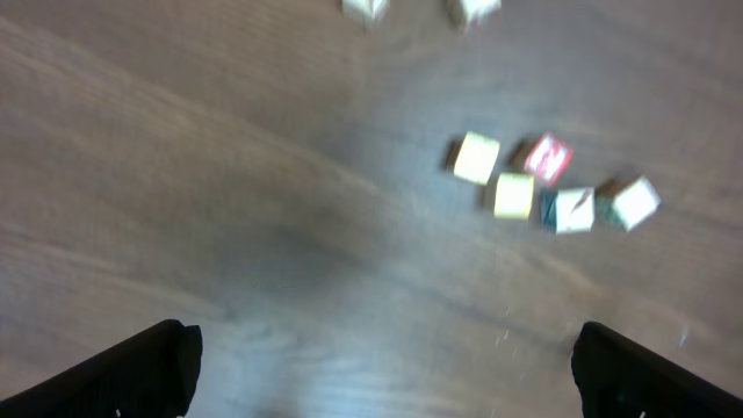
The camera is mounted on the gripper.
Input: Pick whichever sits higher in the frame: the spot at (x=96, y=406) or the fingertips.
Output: The fingertips
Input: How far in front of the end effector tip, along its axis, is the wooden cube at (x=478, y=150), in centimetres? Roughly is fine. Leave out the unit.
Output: 22
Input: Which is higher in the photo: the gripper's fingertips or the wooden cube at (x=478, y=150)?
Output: The wooden cube at (x=478, y=150)
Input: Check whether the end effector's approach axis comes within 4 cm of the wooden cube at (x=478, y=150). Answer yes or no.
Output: No
